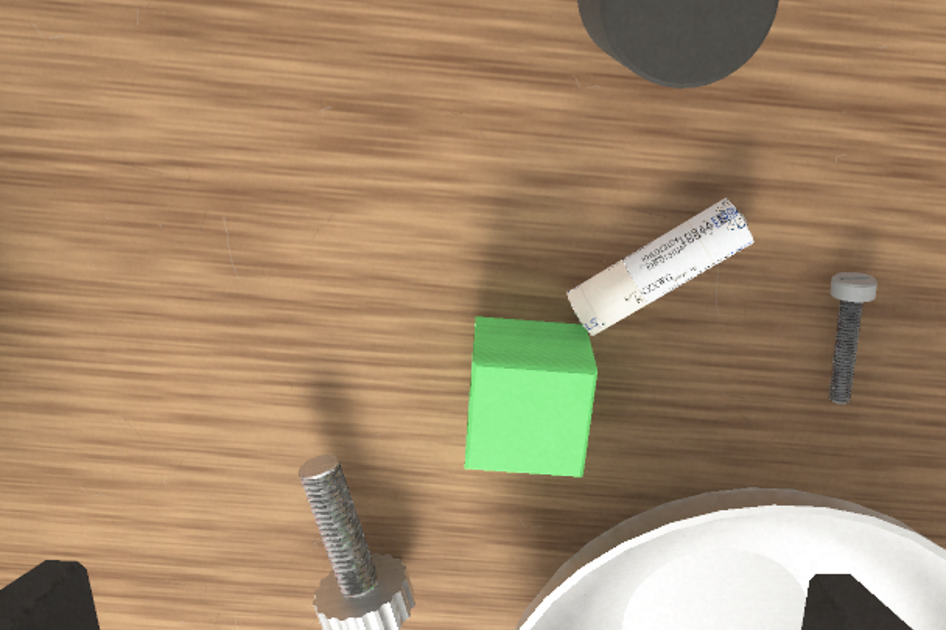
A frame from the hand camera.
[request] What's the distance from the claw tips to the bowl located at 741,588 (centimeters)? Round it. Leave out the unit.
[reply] 28
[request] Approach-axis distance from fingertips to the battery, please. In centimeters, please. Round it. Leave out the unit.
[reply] 19
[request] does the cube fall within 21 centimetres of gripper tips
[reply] Yes
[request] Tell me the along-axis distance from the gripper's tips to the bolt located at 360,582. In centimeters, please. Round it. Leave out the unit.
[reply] 18
